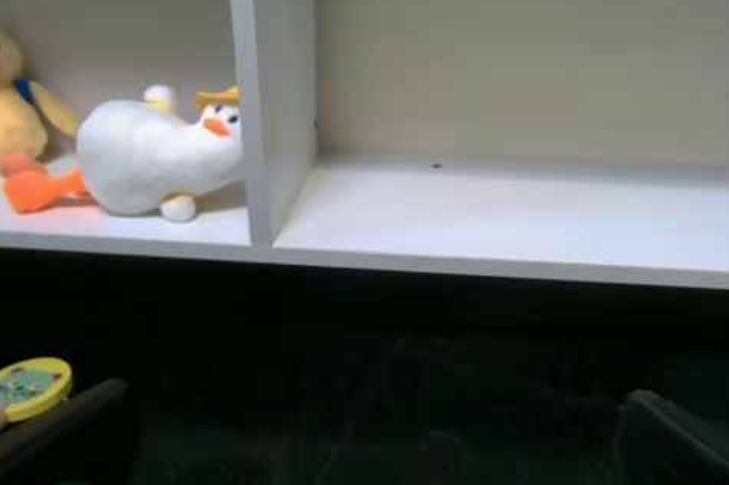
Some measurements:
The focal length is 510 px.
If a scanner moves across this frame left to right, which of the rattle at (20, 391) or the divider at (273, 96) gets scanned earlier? The rattle
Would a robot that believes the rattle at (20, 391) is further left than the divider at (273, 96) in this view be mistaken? No
